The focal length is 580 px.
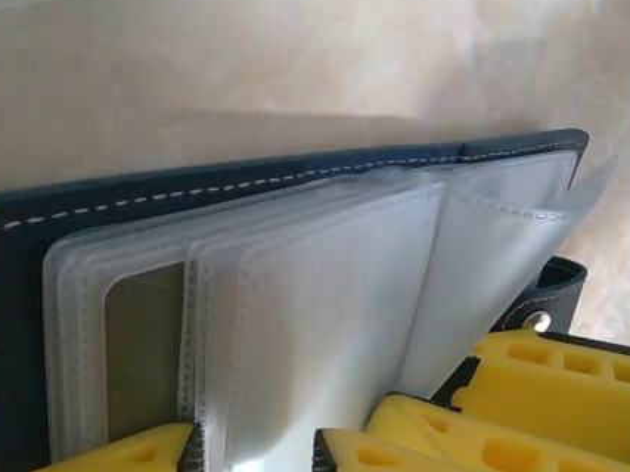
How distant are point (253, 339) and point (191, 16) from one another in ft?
0.156

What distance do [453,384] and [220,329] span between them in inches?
3.39

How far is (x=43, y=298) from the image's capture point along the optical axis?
0.238 feet

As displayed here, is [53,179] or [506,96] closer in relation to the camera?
[53,179]

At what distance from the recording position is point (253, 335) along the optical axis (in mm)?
88

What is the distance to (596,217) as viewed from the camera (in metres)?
0.216

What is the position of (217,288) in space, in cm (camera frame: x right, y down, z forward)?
(-1.4, 0.7, 8.1)

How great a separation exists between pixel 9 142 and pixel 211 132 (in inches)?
1.18

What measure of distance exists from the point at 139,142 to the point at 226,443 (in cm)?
5.0

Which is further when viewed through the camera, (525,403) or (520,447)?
(525,403)

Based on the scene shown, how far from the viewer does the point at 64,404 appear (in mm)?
77

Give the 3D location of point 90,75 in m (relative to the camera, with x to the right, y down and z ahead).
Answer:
(-0.029, -0.020, 0.072)

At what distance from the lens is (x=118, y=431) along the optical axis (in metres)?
0.083

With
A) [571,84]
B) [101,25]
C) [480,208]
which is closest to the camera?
[101,25]

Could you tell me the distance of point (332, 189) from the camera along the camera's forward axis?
10.5 cm

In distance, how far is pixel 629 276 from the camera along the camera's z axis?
10.77 inches

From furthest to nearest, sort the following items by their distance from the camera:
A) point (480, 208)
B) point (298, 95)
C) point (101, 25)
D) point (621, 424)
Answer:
1. point (621, 424)
2. point (480, 208)
3. point (298, 95)
4. point (101, 25)

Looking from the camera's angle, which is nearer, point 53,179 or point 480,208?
point 53,179

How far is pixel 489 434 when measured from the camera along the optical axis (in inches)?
4.56

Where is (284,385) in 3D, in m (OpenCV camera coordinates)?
(-0.006, 0.026, 0.100)

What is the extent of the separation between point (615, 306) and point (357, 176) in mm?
212

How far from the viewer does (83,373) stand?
7.5 cm
